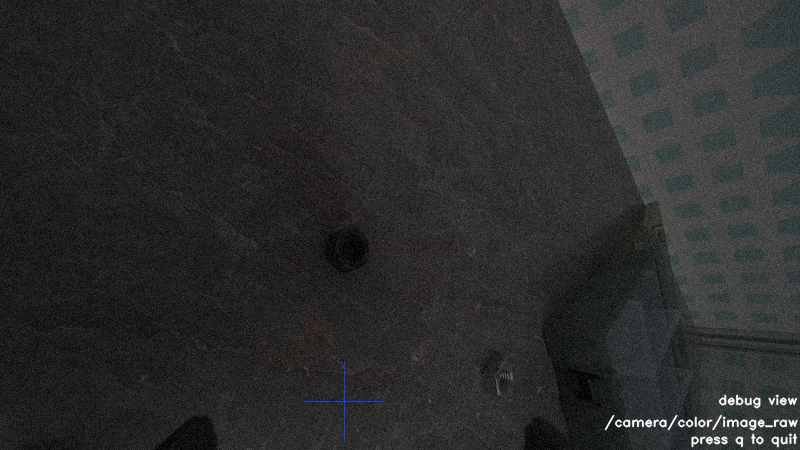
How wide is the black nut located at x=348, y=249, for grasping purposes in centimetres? 2.4 cm
